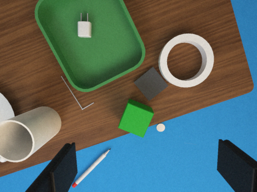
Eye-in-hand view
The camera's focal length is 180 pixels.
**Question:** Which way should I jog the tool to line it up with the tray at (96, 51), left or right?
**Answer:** Left

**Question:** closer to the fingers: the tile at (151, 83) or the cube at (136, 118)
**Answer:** The cube

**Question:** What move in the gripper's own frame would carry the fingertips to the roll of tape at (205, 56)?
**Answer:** Right 5.3 inches, then up 2.8 inches, then forward 10.1 inches

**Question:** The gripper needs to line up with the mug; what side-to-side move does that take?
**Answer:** Left 9.0 inches

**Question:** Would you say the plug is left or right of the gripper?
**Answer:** Left

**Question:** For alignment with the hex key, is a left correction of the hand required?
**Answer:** Yes

